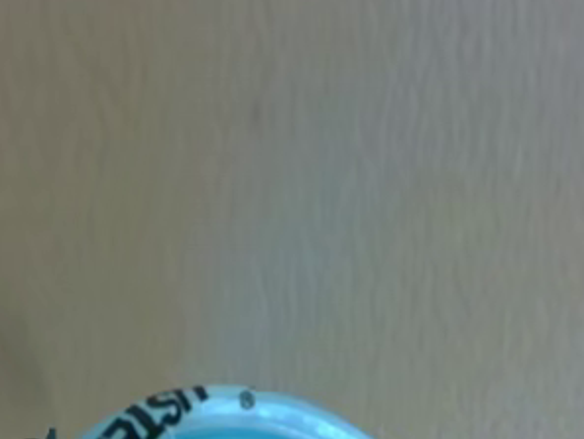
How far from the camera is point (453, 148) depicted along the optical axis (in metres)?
0.21

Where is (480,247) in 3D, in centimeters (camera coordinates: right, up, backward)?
(5.9, -0.9, -21.6)

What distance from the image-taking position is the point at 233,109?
0.20m

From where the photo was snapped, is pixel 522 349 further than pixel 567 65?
Yes

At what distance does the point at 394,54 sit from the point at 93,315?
0.13m

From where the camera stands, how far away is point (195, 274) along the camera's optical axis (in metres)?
0.21

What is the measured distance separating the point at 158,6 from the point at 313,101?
0.06 m

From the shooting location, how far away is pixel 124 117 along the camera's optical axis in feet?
0.65

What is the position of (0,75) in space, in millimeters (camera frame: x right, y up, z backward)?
(-92, 46, -192)

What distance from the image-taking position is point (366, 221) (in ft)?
0.69

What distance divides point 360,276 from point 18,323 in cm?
11.9

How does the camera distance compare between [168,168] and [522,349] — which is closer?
[168,168]

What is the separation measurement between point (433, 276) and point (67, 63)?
136mm

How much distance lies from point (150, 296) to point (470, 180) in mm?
110

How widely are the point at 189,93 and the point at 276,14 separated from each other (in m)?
0.04

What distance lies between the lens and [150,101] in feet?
0.65

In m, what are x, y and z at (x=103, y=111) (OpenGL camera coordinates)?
(-0.060, 0.035, -0.197)

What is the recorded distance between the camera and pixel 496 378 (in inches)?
8.95

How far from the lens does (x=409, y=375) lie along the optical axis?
0.738 ft

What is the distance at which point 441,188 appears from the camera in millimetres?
211
